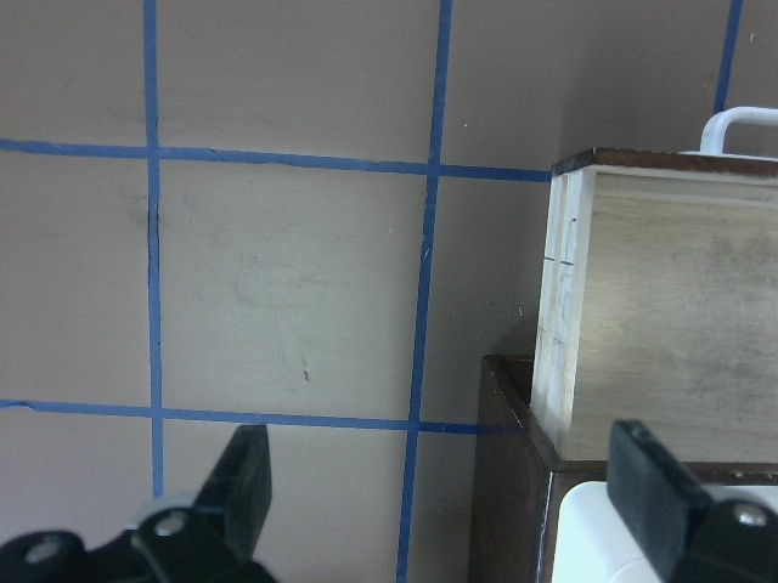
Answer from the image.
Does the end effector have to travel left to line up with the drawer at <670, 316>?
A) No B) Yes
A

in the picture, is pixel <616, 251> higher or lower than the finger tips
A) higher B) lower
A

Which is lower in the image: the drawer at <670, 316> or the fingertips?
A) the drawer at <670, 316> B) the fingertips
B

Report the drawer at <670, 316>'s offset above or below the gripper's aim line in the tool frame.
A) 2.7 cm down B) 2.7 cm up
A

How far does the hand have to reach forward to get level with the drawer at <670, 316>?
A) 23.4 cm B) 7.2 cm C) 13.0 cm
A

